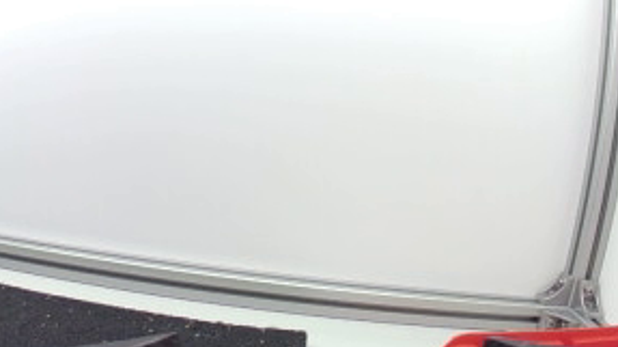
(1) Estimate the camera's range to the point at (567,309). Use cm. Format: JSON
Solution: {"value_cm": 57.3}
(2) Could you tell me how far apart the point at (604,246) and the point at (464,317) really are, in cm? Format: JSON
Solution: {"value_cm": 22.0}
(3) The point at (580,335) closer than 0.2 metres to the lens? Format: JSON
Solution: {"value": false}
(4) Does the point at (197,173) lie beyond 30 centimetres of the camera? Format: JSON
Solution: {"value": true}
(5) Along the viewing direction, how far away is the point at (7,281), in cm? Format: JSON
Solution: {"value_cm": 56.3}
